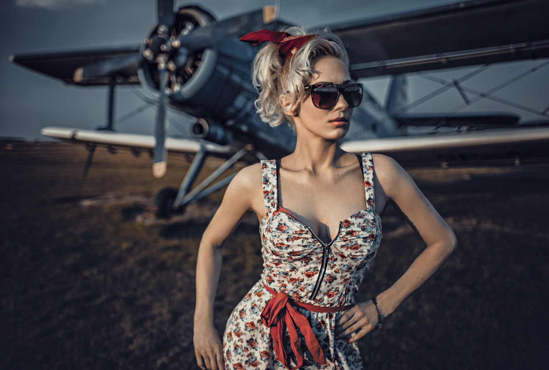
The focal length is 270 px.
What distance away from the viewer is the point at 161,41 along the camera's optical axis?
11.5 feet

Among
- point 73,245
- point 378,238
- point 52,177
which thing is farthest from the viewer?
point 52,177

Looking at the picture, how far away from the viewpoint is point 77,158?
26.3 metres

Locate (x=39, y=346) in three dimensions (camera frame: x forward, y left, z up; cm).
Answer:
(204, 180, -124)

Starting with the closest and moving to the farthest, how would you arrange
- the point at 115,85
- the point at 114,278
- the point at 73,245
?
the point at 114,278 < the point at 73,245 < the point at 115,85

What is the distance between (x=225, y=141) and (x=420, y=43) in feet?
11.0

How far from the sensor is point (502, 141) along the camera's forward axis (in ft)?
12.1

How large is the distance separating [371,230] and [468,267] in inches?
138

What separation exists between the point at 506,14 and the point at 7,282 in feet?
22.1

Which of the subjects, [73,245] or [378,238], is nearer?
[378,238]

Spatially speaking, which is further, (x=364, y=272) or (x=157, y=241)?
(x=157, y=241)

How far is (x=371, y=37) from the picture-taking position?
4.19 meters

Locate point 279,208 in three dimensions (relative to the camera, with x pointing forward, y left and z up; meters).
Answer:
(0.82, -0.01, -0.07)

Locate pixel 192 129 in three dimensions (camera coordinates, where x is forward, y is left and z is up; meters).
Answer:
(3.89, 1.17, 0.79)

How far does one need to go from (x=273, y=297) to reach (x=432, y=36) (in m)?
4.71

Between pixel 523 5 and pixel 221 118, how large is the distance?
154 inches

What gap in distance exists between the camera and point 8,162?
58.1ft

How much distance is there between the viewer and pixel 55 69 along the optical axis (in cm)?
624

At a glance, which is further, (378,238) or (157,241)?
(157,241)

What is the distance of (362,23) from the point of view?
3.87 metres

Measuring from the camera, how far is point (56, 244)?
13.6 feet

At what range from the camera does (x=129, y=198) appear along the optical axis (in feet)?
25.7

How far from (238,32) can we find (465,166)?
14.4 ft
